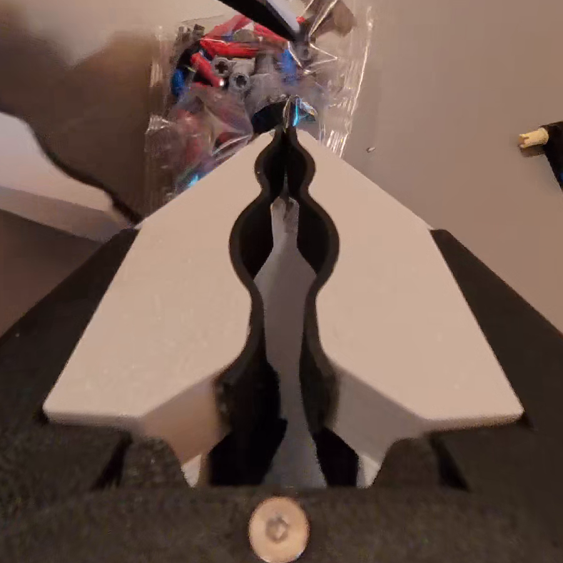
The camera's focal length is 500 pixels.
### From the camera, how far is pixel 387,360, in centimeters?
7.4 cm

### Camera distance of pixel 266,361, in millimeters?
169 mm

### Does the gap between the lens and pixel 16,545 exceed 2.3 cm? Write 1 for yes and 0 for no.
1

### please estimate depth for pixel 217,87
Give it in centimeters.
16.7 cm

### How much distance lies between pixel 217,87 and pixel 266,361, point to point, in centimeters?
9.4 cm

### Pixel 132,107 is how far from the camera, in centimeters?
18.3 cm

